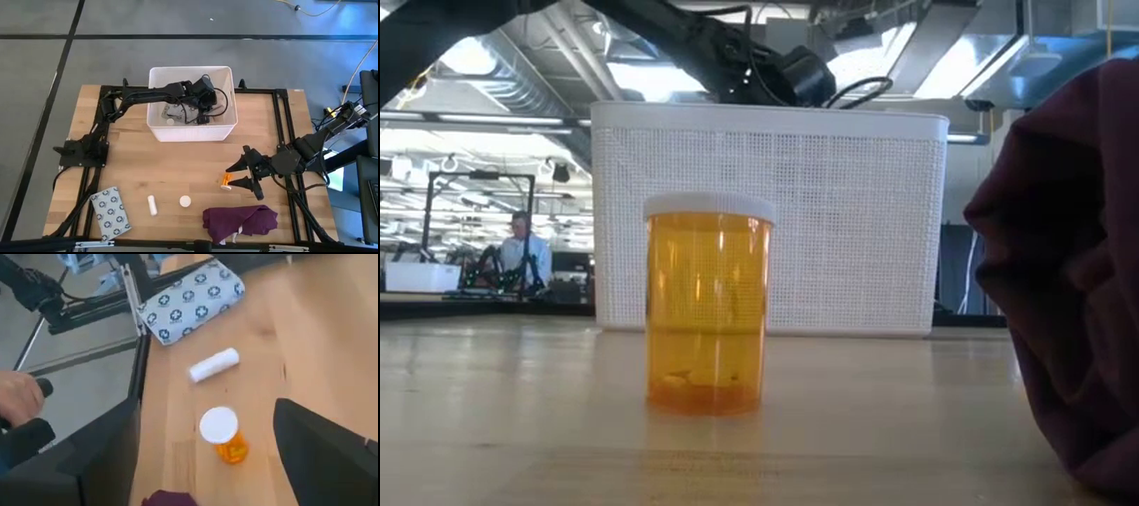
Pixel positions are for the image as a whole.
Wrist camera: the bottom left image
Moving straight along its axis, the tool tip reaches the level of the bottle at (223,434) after 20.0cm.
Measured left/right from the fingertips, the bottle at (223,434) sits 3.4cm right.
